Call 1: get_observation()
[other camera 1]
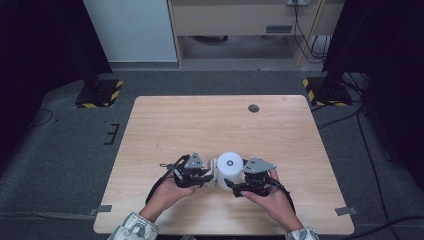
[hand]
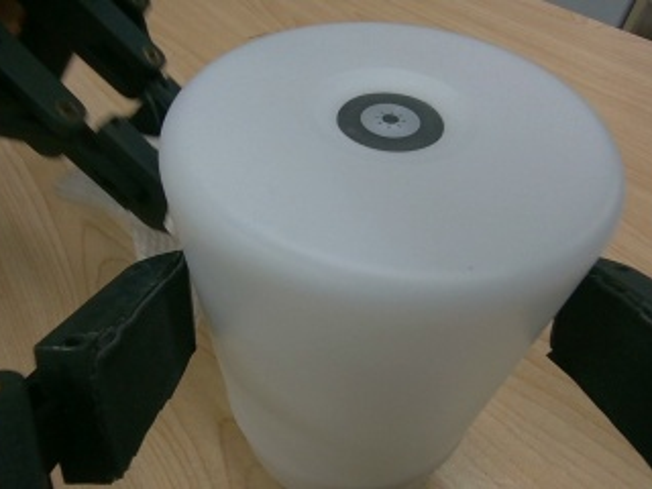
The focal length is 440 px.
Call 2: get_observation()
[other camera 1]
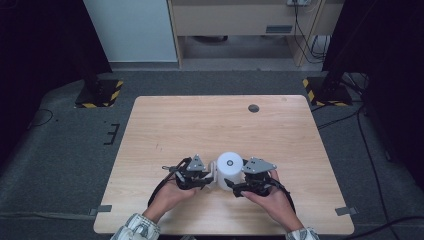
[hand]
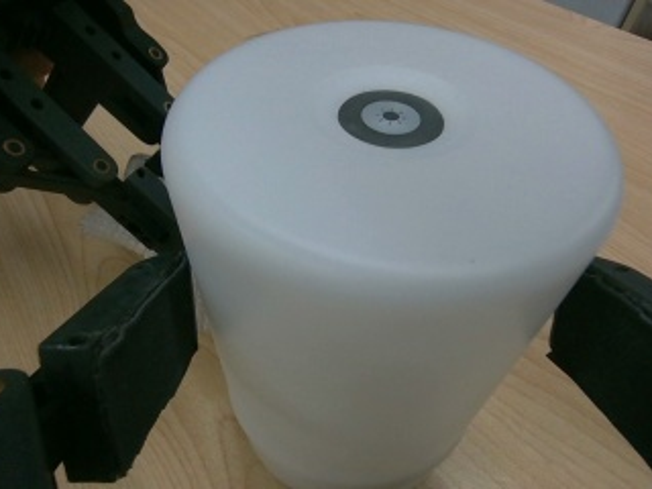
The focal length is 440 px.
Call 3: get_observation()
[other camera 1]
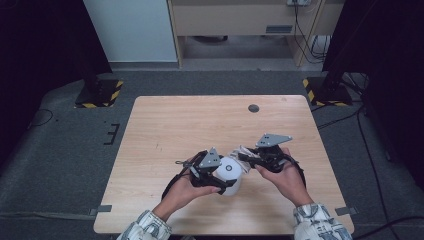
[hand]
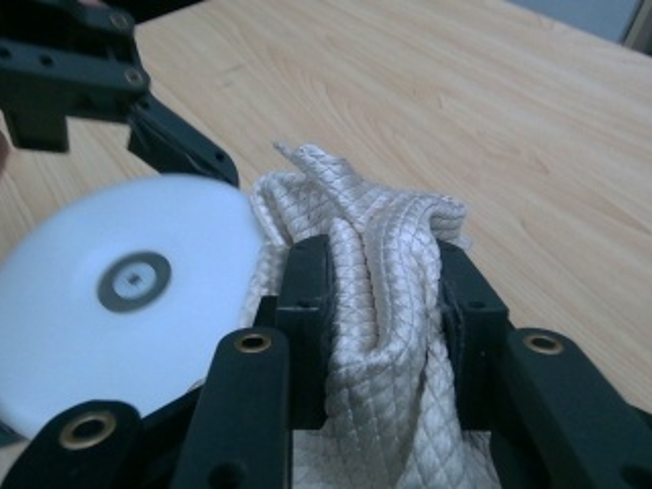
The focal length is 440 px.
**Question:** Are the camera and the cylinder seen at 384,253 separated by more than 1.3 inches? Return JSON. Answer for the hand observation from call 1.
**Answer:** {"value": true}

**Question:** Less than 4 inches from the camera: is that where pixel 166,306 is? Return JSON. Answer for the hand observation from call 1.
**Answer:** {"value": true}

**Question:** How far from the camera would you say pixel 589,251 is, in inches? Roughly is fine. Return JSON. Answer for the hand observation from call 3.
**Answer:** {"value_in": 10}

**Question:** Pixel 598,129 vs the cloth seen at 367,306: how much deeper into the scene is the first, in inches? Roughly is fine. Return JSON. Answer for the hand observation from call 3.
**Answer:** {"value_in": 9}

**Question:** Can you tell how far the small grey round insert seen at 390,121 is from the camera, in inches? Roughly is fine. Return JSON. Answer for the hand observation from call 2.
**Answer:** {"value_in": 3}

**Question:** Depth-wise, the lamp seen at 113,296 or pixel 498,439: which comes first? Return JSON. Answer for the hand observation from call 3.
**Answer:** {"value": "pixel 498,439"}

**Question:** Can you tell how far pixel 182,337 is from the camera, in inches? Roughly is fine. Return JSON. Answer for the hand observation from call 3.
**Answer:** {"value_in": 4}

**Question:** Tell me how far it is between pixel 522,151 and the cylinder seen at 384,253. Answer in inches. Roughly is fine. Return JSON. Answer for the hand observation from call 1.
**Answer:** {"value_in": 1}

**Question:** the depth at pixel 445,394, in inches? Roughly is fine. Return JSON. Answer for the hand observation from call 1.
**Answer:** {"value_in": 3}

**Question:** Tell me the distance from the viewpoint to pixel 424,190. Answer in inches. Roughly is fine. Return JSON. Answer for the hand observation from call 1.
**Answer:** {"value_in": 2}

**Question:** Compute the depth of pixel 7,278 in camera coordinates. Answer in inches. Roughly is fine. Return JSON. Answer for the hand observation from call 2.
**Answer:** {"value_in": 8}

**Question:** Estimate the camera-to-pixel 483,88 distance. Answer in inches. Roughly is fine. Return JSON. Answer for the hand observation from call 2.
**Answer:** {"value_in": 3}

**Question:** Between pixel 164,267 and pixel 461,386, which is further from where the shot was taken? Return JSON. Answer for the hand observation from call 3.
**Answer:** {"value": "pixel 164,267"}

